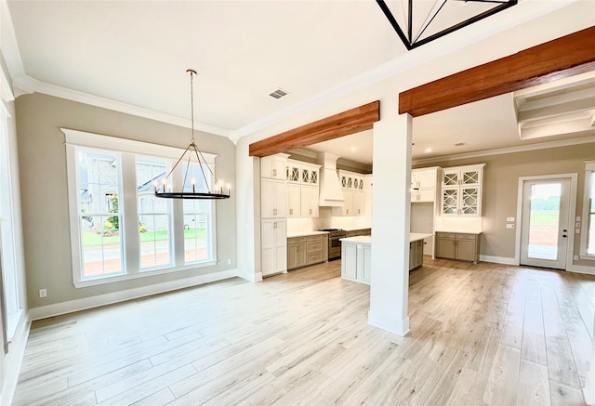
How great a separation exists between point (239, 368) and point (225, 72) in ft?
11.0

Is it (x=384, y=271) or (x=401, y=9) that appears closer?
(x=401, y=9)

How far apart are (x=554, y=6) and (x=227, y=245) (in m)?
5.53

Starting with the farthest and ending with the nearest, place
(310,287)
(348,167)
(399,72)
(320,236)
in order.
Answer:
(348,167) > (320,236) > (310,287) > (399,72)

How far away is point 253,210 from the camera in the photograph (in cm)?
492

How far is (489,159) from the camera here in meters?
6.69

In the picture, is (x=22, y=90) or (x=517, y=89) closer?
(x=517, y=89)

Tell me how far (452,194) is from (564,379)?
5.81m

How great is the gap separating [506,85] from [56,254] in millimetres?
5777

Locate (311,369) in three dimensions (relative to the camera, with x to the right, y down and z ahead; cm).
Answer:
(14, 163, 228)

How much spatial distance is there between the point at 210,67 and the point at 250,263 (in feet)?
12.1

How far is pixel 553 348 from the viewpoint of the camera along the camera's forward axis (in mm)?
2576

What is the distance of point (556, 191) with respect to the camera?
5.80 meters

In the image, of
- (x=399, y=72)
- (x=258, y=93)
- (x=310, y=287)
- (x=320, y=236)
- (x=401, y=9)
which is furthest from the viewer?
(x=320, y=236)

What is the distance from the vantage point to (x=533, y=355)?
8.09ft

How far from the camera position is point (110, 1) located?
1927 mm

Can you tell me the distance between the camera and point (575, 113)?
15.6ft

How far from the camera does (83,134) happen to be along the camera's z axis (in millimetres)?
3541

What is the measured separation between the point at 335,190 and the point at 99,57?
5738 millimetres

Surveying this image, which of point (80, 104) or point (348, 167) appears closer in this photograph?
point (80, 104)

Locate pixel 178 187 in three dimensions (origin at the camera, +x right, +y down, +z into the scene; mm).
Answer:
(-2317, -306, 4516)

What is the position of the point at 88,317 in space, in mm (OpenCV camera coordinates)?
(-2983, 1634, 3328)

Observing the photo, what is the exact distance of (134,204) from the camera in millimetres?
4012
